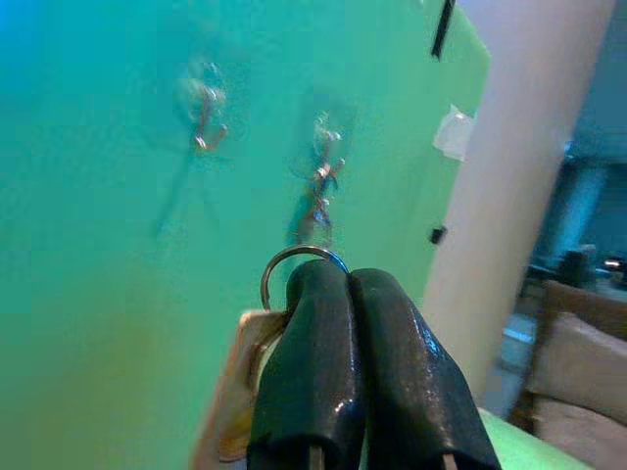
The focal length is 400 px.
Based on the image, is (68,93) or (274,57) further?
(274,57)

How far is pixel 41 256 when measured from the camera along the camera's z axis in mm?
153

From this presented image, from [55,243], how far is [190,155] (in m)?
0.067

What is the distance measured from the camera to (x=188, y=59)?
173mm

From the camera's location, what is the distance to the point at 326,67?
240mm

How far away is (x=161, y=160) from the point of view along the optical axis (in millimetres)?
177

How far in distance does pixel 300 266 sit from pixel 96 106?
0.116 meters

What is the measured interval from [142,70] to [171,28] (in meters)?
0.022

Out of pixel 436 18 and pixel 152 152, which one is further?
pixel 436 18

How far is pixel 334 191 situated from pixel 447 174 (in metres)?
0.203

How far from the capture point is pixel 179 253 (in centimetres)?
19.9

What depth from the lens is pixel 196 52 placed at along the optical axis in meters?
0.175

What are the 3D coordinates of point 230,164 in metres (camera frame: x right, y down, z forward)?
(-0.044, -0.036, 0.206)

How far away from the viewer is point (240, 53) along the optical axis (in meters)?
0.191

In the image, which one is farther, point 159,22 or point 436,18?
point 436,18

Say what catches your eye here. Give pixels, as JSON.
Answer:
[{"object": "keys", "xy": [256, 372]}]

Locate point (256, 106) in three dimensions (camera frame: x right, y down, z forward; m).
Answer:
(-0.032, -0.067, 0.207)

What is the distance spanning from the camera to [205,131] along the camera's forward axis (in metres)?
0.189
